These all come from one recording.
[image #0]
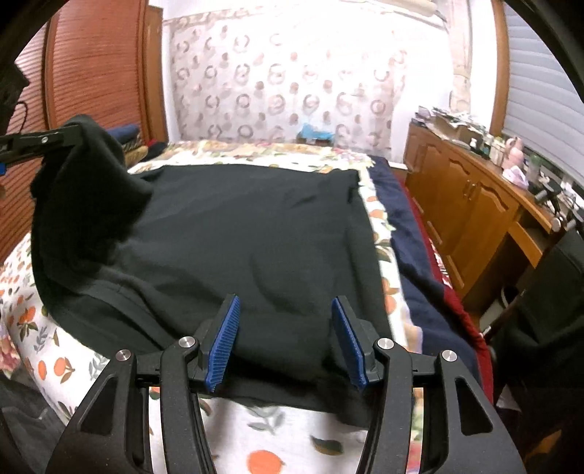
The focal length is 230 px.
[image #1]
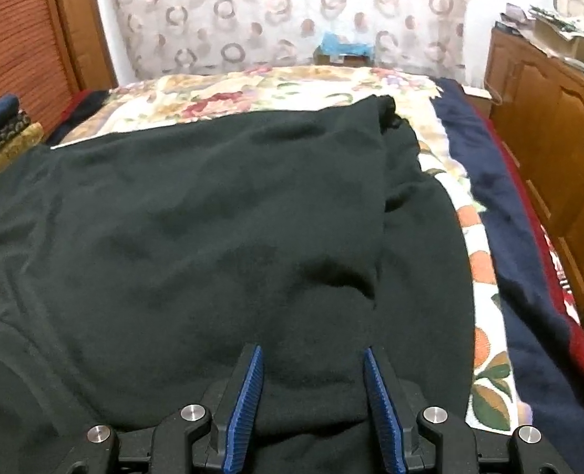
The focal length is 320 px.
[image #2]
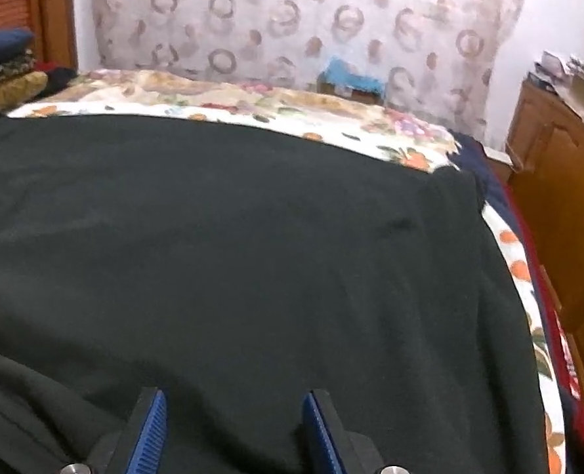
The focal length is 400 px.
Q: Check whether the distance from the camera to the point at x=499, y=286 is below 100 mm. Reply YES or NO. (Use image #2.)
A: NO
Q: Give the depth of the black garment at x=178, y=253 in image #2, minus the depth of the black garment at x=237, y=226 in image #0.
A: -34 mm
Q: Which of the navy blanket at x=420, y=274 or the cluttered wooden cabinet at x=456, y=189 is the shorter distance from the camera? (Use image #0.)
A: the navy blanket
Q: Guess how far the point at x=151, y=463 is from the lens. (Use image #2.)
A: 85 mm
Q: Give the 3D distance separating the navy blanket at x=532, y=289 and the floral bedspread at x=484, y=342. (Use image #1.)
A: 421 mm
